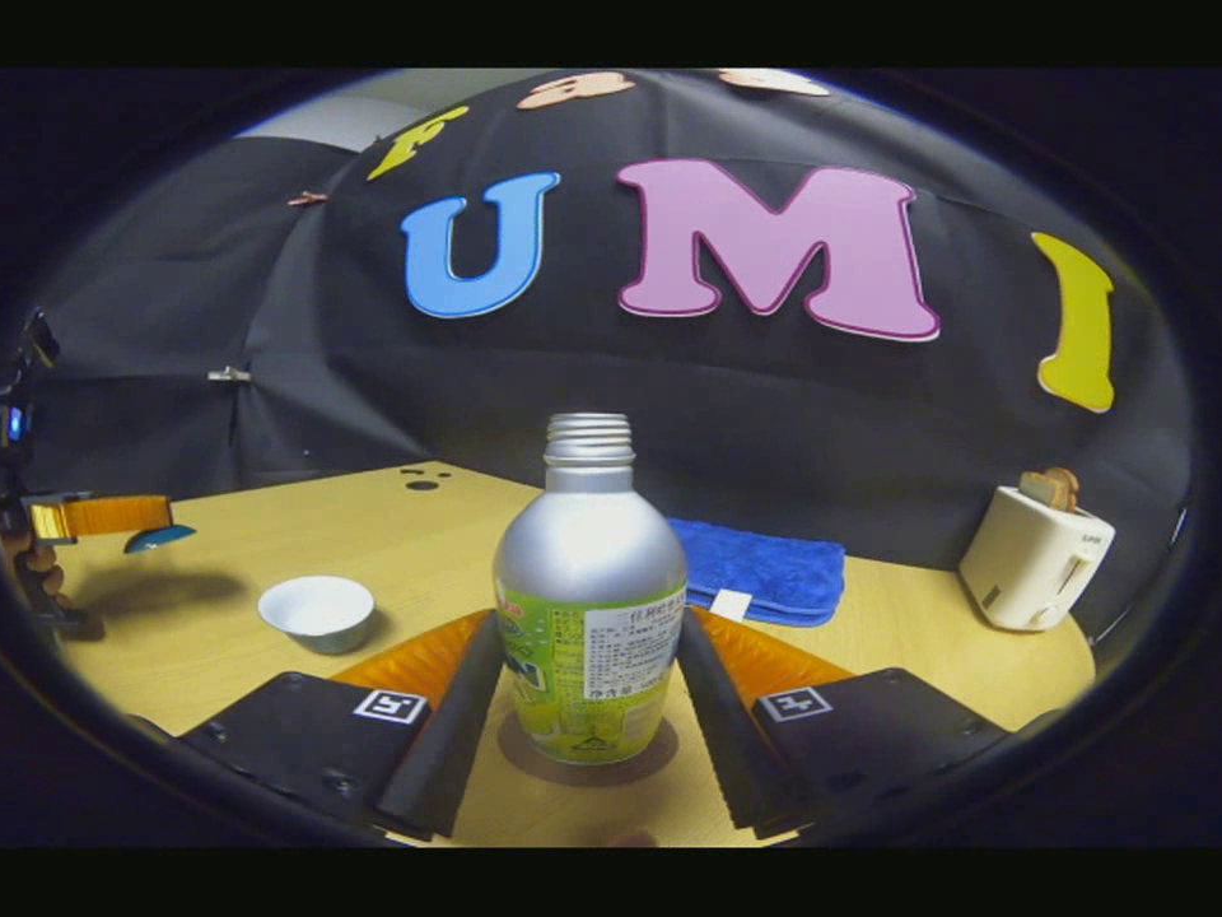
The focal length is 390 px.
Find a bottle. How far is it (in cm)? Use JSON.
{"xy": [588, 599], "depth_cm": 10.1}
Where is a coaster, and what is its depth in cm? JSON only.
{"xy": [651, 758], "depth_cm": 14.9}
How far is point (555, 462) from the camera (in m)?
0.116
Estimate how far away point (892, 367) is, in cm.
28.3
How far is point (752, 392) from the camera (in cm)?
38.7
